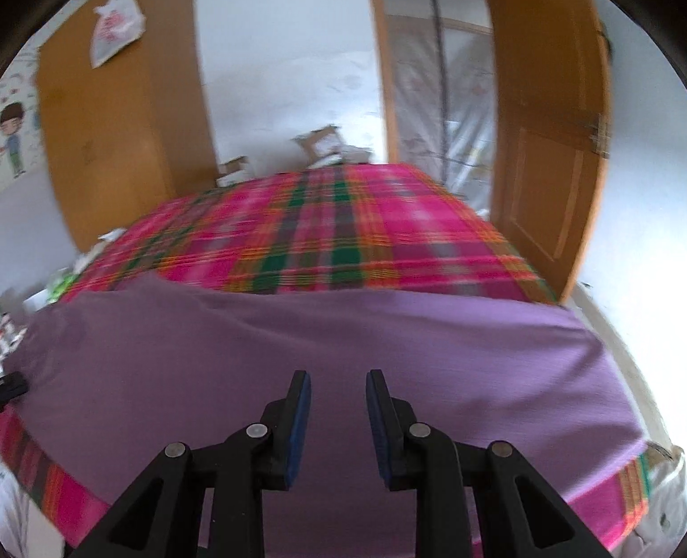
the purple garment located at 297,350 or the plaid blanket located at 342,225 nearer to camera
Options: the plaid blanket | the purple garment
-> the purple garment
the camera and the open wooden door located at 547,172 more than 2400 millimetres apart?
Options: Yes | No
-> No
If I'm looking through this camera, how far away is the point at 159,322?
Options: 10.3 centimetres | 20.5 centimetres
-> 20.5 centimetres
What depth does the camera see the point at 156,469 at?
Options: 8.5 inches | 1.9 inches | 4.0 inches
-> 1.9 inches
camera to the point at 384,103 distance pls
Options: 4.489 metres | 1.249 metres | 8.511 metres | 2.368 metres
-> 1.249 metres
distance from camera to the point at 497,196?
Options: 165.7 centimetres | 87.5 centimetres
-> 165.7 centimetres
